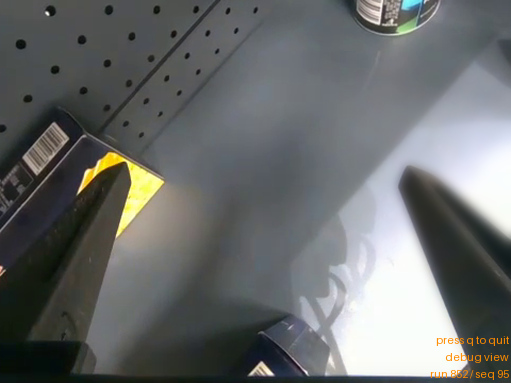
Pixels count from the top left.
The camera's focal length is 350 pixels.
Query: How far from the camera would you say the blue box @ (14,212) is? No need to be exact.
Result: About 20 cm.
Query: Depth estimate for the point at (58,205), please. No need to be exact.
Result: Roughly 21 cm.
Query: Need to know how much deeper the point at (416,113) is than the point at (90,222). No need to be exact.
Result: Roughly 17 cm.
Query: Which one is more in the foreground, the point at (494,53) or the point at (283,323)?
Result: The closer one is the point at (283,323).
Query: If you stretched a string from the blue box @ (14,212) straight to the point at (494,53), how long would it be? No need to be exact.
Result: I get 35 cm.
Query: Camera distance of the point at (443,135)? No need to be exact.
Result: It's 25 cm away.
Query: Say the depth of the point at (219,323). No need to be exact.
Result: That's 25 cm.
